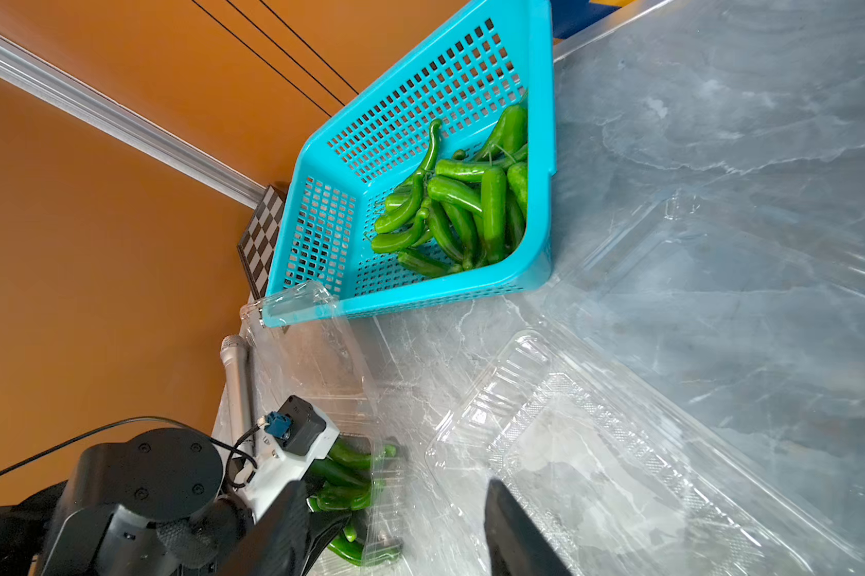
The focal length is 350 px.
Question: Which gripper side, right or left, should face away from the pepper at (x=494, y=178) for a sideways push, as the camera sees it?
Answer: left

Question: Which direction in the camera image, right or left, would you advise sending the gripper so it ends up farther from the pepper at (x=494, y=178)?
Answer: left

